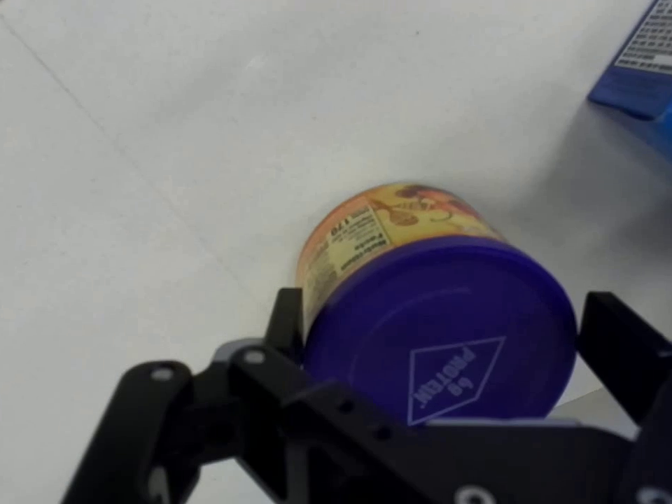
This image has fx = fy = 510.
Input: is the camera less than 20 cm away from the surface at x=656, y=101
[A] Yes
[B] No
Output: A
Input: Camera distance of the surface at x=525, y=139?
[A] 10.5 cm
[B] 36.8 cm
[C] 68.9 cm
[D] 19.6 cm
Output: D
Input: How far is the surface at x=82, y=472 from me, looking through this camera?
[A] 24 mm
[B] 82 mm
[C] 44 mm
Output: B
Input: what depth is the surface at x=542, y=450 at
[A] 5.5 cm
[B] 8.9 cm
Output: B
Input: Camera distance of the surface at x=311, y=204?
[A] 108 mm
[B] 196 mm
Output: B
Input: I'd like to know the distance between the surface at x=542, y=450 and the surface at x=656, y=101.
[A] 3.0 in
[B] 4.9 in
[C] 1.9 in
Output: B
